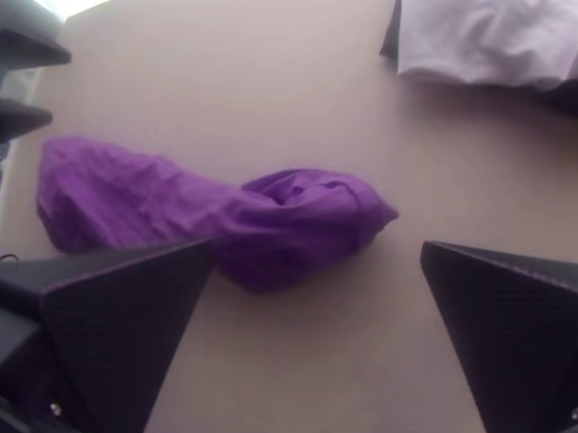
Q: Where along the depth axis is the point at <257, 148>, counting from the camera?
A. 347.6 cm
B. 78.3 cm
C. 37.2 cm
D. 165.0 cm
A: C
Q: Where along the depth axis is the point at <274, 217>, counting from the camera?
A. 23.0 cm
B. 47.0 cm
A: A
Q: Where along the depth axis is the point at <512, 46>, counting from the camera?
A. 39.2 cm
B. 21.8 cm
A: B
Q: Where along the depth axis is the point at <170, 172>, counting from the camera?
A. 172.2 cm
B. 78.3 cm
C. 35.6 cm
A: C
